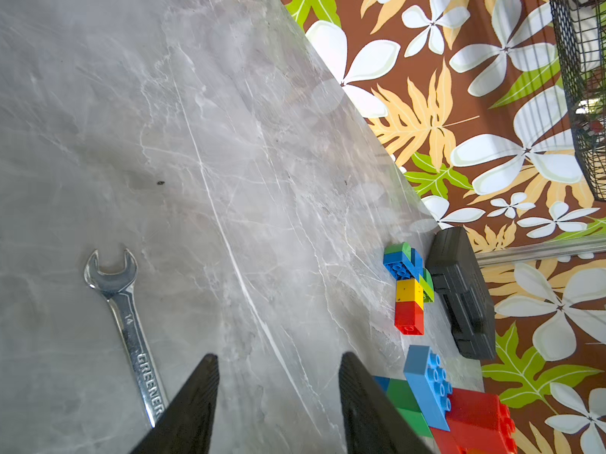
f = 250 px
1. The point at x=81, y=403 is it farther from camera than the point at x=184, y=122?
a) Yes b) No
b
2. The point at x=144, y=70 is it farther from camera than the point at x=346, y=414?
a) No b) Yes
b
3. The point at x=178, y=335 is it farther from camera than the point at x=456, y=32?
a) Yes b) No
b
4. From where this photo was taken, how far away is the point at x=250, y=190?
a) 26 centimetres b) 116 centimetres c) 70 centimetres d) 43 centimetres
a
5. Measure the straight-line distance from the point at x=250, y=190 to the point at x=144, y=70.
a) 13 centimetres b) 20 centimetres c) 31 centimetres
a
